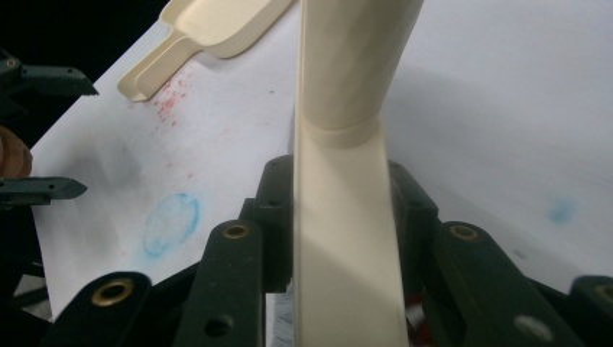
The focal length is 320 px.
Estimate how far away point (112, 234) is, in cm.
23.2
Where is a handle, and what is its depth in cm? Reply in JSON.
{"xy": [148, 75], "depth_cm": 29.9}
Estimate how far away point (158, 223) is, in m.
0.216
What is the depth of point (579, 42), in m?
0.148
